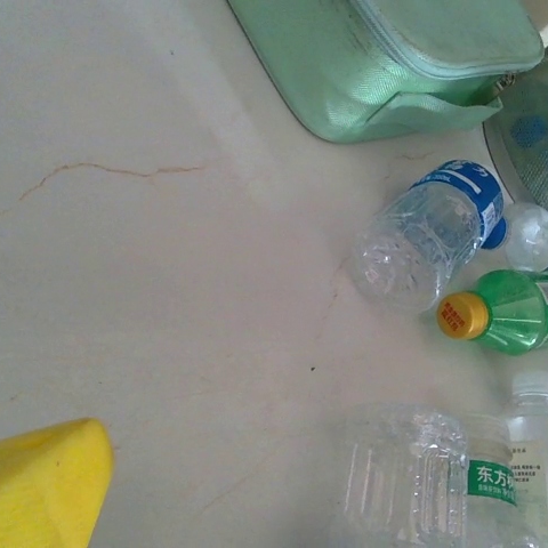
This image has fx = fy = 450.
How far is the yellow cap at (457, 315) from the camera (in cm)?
27.4
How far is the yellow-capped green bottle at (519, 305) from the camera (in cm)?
31.3
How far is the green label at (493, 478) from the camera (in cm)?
23.1
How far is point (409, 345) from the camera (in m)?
0.297
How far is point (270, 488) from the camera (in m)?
0.209
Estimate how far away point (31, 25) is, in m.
0.223
